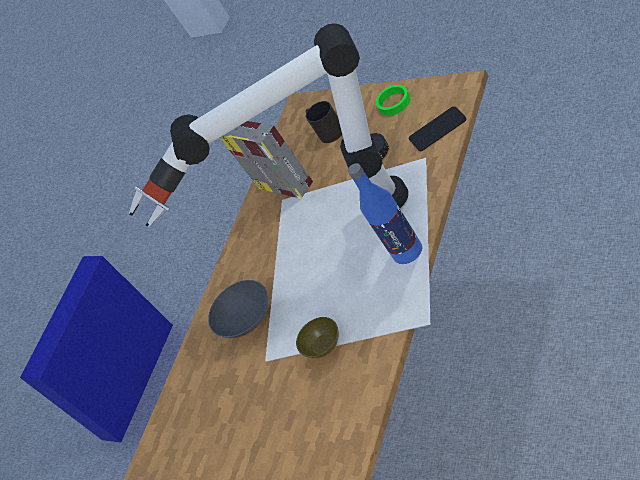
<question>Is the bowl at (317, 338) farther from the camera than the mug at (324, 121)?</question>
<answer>No.</answer>
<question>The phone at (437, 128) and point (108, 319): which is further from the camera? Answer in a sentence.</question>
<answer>Point (108, 319) sits farther back.</answer>
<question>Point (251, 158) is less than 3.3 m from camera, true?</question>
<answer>Yes.</answer>
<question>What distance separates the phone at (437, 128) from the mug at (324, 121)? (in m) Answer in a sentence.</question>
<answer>It's about 0.3 m.</answer>
